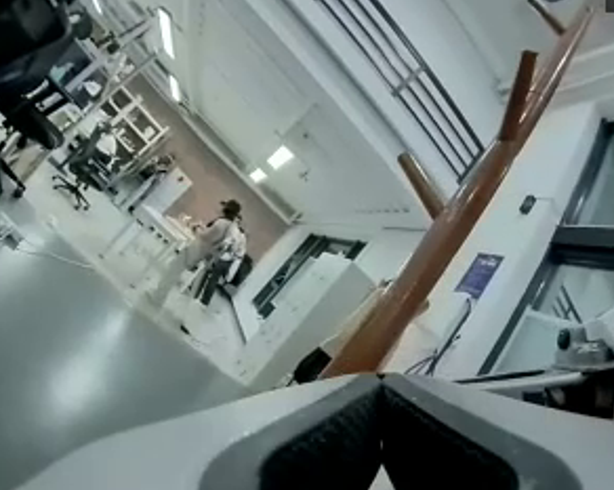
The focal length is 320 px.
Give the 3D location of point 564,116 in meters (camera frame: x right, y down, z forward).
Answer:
(3.147, -1.603, 2.925)

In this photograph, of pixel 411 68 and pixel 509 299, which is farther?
pixel 411 68

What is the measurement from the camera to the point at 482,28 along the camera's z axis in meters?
3.490

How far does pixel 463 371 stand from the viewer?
2.161 m

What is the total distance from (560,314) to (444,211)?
8.771ft

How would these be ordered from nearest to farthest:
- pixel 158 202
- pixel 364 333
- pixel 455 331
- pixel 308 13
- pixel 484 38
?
pixel 364 333 → pixel 455 331 → pixel 308 13 → pixel 484 38 → pixel 158 202

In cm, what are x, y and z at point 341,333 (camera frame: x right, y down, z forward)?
(24.7, 66.9, 235.7)

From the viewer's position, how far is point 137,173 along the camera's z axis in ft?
23.094

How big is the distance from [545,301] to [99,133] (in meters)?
5.812

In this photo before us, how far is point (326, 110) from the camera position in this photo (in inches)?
125.22

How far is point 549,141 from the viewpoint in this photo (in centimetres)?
285.9

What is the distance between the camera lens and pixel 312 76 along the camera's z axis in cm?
279.8

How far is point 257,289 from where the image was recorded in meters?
7.975

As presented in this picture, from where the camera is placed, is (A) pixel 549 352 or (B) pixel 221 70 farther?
(B) pixel 221 70

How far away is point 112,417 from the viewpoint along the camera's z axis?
1.517 meters

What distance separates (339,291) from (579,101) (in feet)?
12.759

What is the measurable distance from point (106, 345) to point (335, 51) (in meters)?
3.089

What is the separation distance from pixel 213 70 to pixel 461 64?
3.844 metres

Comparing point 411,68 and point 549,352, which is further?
point 411,68

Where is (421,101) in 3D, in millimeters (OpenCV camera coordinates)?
(1330, -1732, 3402)

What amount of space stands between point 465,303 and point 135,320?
281.5cm

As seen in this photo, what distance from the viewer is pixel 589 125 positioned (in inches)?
100.86

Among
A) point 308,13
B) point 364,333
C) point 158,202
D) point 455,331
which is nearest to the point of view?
point 364,333
